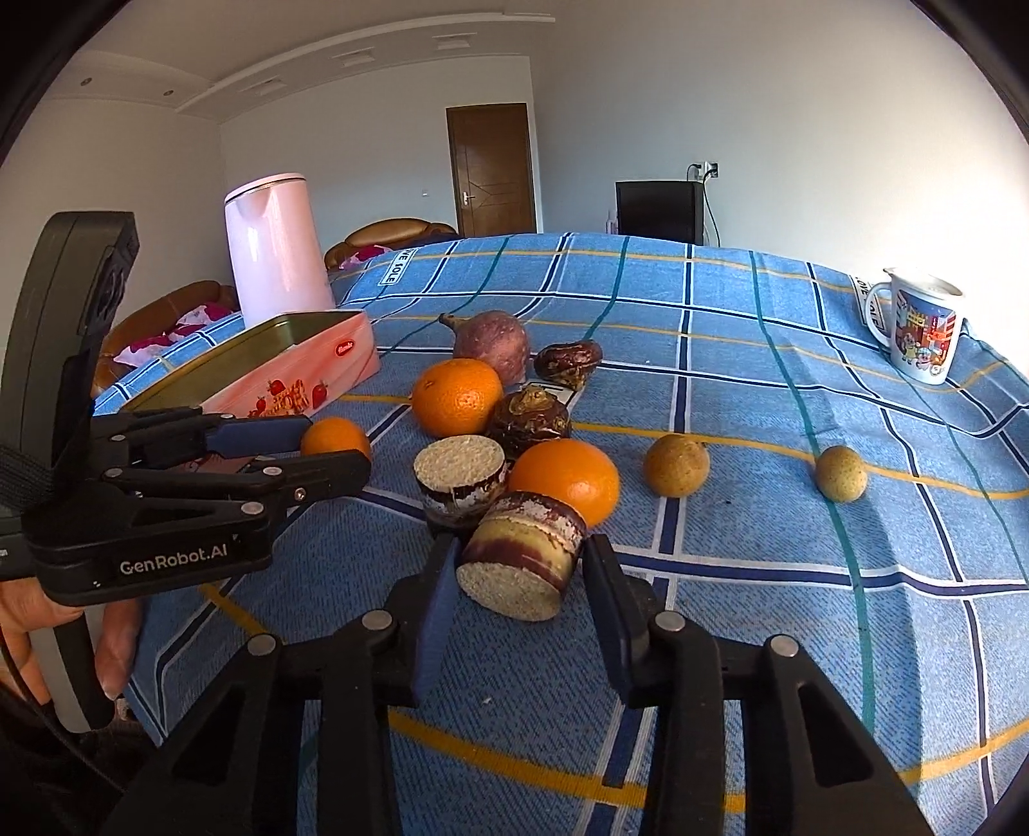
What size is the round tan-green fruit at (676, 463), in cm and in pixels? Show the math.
True size ≈ 2.5 cm
Opposite edges: (676, 433), (676, 497)
Size in the image = 497 - 433 = 64 px
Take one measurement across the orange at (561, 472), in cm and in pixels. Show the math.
True size ≈ 3.7 cm
Opposite edges: (521, 454), (618, 498)
Size in the image = √((618 - 521)² + (498 - 454)²) = 107 px
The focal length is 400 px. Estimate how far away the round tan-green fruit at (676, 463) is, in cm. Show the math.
Depth = focal length × true size / size in the image = 400 × 2.5 / 64 = 15.6 cm
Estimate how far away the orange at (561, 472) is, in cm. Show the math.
Depth = focal length × true size / size in the image = 400 × 3.7 / 107 = 13.8 cm
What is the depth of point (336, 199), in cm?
331.9
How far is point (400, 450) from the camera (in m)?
0.194
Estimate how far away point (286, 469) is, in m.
0.124
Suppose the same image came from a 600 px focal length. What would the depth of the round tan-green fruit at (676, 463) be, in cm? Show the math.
Depth = focal length × true size / size in the image = 600 × 2.5 / 64 = 23.4 cm
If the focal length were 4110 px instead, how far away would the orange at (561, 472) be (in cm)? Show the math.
Depth = focal length × true size / size in the image = 4110 × 3.7 / 107 = 142.1 cm
